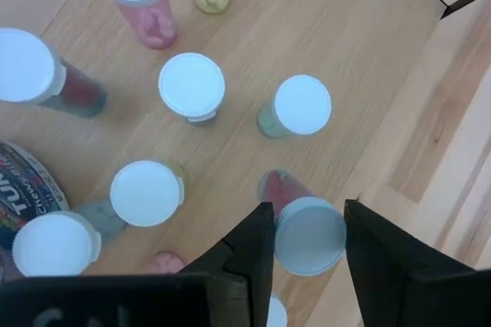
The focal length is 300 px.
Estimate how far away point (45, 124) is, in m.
0.165
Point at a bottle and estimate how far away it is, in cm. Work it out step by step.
Location: (27, 76)
Endpoints: (36, 103), (47, 45)
Span in the image = √((47 − 36)² + (103 − 45)²) = 59 px
Real span ≈ 2.2 cm
Distance = focal length × real span ÷ span in the image = 300 × 2.2 ÷ 59 = 11.2 cm
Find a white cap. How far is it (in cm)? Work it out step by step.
Location: (310, 228)
Endpoints: (310, 197), (310, 275)
Span in the image = 275 − 197 = 78 px
Real span ≈ 2.6 cm
Distance = focal length × real span ÷ span in the image = 300 × 2.6 ÷ 78 = 10.0 cm
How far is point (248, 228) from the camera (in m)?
0.082
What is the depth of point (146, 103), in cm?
17.6
